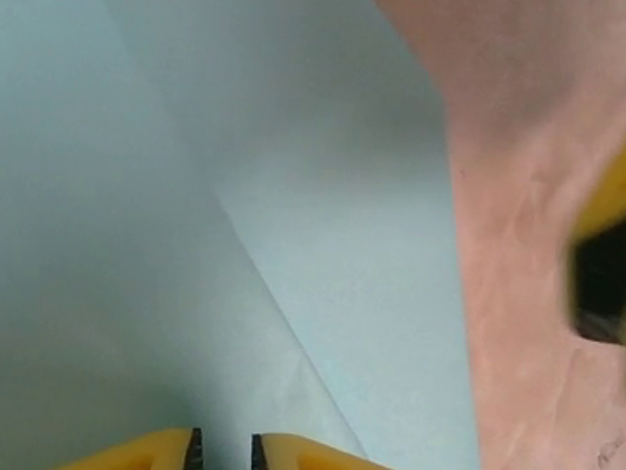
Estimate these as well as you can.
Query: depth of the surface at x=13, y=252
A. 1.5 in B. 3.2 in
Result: B. 3.2 in
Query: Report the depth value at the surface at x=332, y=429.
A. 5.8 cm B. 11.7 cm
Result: B. 11.7 cm
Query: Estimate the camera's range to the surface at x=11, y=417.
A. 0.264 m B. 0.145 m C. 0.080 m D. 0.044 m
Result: C. 0.080 m
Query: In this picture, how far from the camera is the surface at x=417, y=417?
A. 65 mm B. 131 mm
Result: B. 131 mm
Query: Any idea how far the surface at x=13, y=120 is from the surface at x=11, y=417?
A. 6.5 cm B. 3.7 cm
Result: B. 3.7 cm
